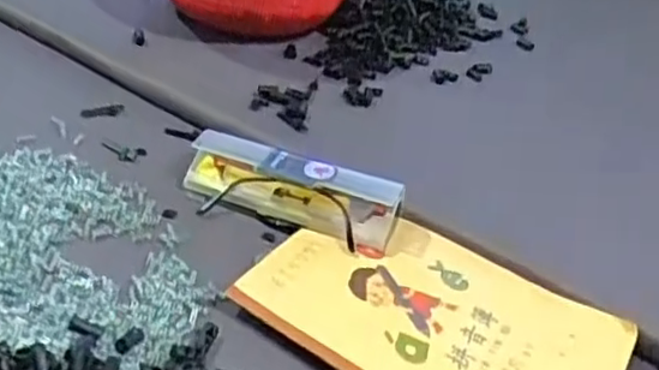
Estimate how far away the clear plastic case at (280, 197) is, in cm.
52.8
